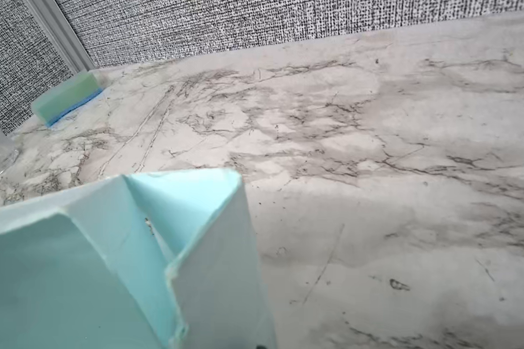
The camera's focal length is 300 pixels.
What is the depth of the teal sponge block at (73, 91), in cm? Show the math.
Real size ≈ 10.8 cm
Opposite edges: (37, 115), (95, 77)
Size in the image = sqrt((95 - 37)^2 + (115 - 77)^2) = 69 px
Distance from the camera = focal length * real size / size in the image = 300 * 10.8 / 69 = 47.0 cm
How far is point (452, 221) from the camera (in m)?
0.160
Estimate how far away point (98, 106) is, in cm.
47.7
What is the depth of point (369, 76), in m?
0.274
